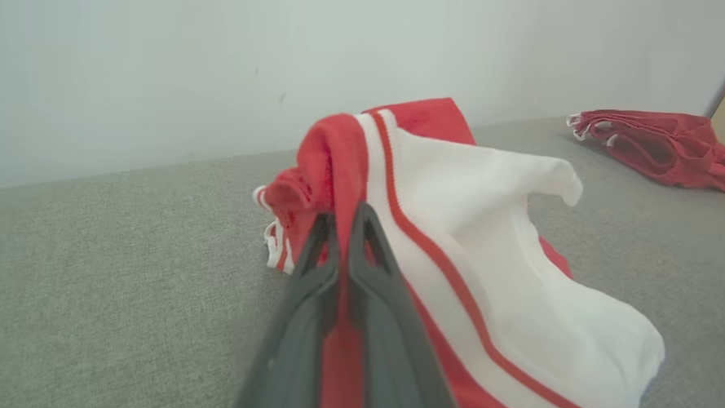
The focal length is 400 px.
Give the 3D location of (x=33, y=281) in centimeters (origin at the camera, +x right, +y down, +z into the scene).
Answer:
(-18.2, 4.3, 20.3)

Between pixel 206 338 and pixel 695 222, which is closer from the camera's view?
pixel 206 338

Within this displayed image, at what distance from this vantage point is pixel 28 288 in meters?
0.198

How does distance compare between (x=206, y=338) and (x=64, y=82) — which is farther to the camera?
(x=64, y=82)

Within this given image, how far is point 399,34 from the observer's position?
544mm

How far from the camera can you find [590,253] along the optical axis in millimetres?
295

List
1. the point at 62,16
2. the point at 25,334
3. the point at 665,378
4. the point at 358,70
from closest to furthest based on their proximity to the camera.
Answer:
the point at 25,334, the point at 665,378, the point at 62,16, the point at 358,70

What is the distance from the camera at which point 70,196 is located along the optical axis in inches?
10.77

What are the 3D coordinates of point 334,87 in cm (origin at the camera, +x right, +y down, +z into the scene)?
(-3.8, -16.0, 53.9)

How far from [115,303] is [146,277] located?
22 mm

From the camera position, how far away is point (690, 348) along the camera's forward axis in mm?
239

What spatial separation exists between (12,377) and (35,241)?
10.0 centimetres

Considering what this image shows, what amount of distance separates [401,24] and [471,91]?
0.186 meters

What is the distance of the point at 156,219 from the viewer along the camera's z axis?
0.260m

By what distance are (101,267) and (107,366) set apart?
0.070m

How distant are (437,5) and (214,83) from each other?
1.059 ft

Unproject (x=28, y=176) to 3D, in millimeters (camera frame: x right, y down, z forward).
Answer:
(-373, -31, 409)

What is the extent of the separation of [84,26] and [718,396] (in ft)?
1.879

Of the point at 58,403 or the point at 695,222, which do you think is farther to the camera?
the point at 695,222

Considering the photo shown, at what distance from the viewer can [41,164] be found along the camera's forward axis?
0.410 metres

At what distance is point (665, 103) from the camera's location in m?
0.953

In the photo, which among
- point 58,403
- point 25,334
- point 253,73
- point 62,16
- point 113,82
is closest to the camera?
point 58,403

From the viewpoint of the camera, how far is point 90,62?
38.6 cm
